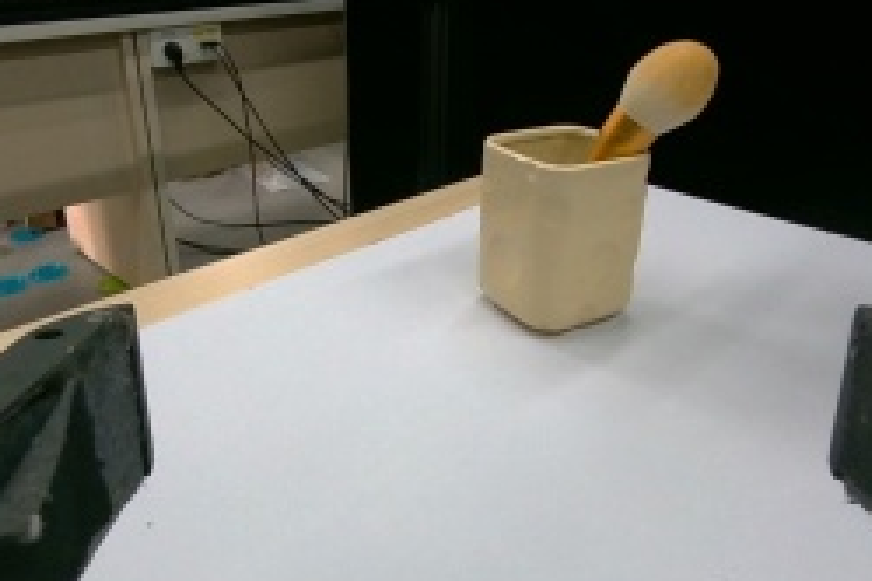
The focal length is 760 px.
The true length of the cup at 562,201, not its pixel size, is 136 mm.
In camera coordinates, the cup at 562,201 has a depth of 428 mm.
In reality, the cup at 562,201 is 96 mm wide.
The estimated length of the makeup brush is 74 mm.
A gripper closing on the makeup brush needs an opening of about 38 mm.
